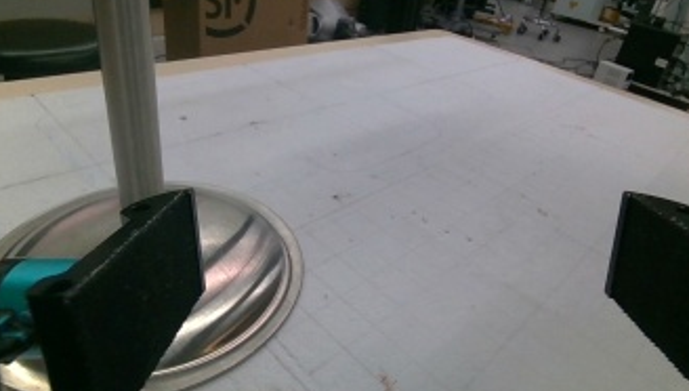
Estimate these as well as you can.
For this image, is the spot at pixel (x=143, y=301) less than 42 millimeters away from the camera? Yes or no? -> no
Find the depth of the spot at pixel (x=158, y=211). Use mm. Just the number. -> 79
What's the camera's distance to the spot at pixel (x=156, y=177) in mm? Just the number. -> 203
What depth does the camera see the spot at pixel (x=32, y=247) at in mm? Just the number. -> 228
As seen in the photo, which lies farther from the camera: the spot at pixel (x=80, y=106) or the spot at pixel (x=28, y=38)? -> spot at pixel (x=28, y=38)
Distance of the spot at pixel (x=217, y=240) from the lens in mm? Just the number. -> 251
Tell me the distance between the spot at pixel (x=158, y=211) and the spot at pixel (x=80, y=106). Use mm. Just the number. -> 351
